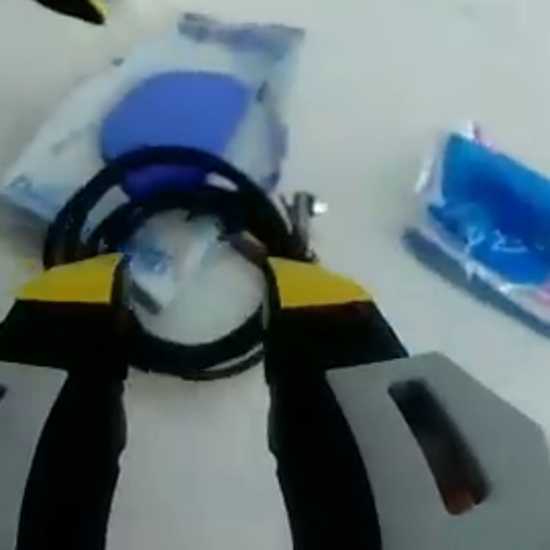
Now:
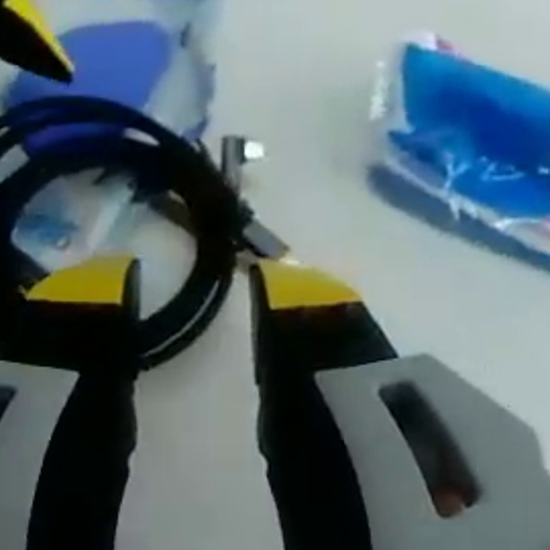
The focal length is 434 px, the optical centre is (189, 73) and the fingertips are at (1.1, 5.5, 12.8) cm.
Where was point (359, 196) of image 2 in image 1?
[397, 254]
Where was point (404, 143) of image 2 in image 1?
[439, 216]
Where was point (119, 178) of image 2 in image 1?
[206, 218]
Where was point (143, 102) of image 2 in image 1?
[222, 149]
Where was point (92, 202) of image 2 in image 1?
[183, 237]
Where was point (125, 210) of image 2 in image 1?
[212, 247]
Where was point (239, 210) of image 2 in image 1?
[307, 256]
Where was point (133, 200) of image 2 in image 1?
[219, 238]
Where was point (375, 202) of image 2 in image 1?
[409, 260]
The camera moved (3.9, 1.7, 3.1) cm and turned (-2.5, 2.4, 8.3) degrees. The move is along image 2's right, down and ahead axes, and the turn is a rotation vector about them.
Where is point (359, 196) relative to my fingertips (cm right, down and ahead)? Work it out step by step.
Match in image 1: (397, 254)
Lens distortion: too large to triangulate
Depth by eye ≈ 17.0 cm
Right of the camera ≈ 7.3 cm
Down from the camera ≈ 5.3 cm
Offset = (right, down, depth) - fingertips = (7.3, 5.3, 17.0) - (1.1, 5.5, 12.8) = (6.2, -0.2, 4.2) cm
Between the fingers? no
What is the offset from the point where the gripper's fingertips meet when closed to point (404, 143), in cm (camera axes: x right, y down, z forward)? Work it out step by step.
Match in image 1: (439, 216)
Lens distortion: too large to triangulate
Depth by eye ≈ 16.8 cm
Right of the camera ≈ 9.2 cm
Down from the camera ≈ 3.0 cm
Offset = (right, down, depth) - fingertips = (9.2, 3.0, 16.8) - (1.1, 5.5, 12.8) = (8.1, -2.5, 4.0) cm
Between the fingers? no
